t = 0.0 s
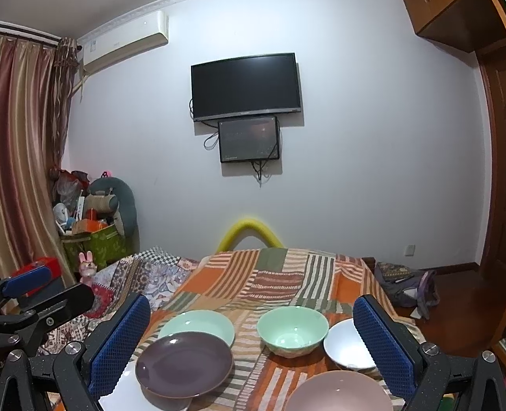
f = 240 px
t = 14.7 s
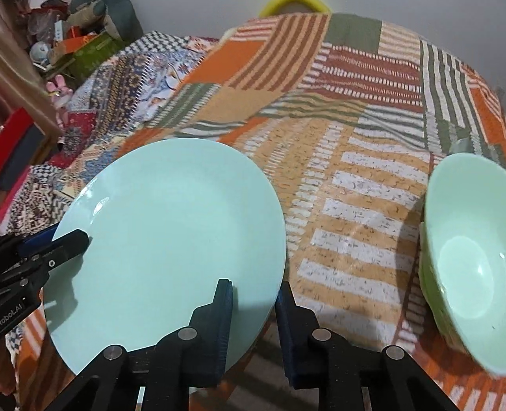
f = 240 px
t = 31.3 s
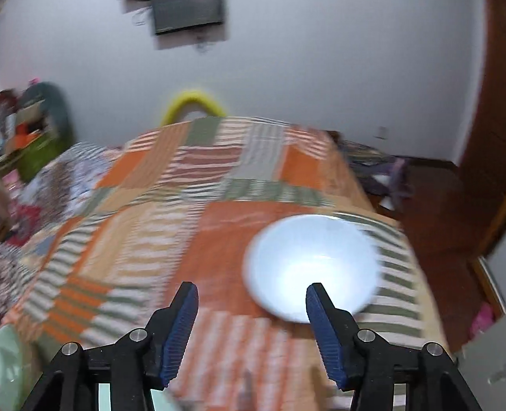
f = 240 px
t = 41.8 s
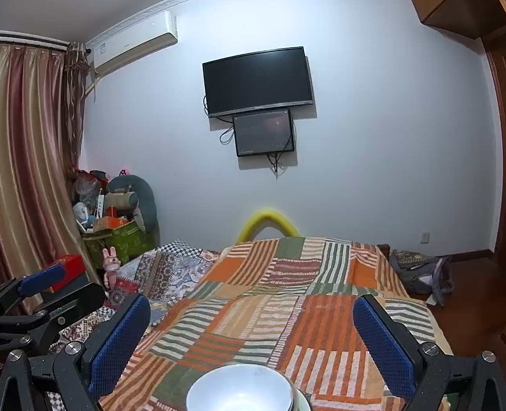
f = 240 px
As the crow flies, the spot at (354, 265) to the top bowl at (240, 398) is 0.6 meters.
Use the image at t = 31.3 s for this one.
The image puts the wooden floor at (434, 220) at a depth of 1.2 meters.
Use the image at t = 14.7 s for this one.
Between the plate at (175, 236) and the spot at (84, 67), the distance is 1.4 meters.
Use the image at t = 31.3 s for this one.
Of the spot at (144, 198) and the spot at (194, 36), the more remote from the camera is the spot at (194, 36).
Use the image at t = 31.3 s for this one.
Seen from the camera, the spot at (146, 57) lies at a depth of 1.2 meters.
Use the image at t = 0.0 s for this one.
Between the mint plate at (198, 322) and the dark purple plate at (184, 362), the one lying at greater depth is the mint plate.
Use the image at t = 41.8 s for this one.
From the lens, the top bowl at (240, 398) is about 0.3 meters away.
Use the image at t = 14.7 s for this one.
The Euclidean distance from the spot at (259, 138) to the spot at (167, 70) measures 0.5 meters.
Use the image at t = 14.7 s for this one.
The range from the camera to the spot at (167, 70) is 0.6 meters.
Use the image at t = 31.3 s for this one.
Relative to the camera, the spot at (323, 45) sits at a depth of 1.2 meters.
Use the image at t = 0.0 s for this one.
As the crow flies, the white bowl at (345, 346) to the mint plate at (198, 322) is 0.4 meters.
